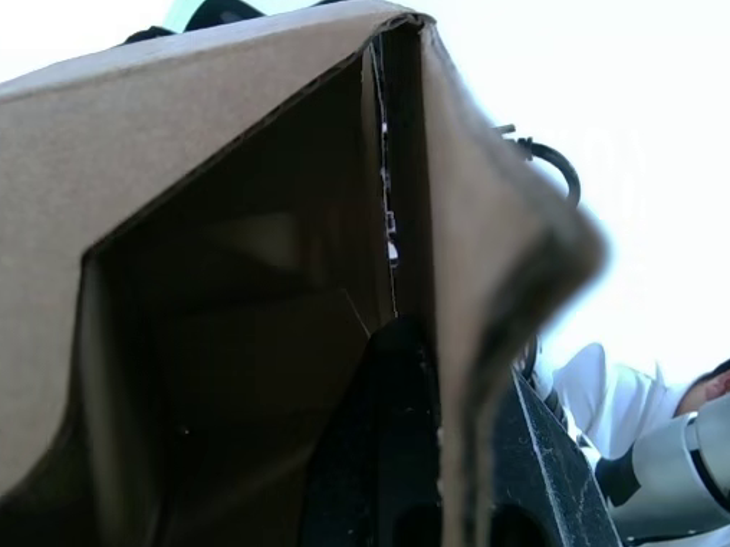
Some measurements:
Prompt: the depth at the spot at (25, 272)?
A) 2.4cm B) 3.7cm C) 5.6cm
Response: C)

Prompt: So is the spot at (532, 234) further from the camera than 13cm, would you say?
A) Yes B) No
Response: B)

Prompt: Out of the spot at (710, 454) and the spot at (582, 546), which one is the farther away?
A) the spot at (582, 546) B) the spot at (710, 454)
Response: B)

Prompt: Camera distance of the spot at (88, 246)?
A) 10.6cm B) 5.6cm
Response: B)

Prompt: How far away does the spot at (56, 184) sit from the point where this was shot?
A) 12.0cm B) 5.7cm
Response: B)

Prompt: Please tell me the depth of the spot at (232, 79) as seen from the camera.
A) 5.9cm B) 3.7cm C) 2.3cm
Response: A)

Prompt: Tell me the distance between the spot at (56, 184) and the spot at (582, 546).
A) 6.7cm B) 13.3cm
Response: A)

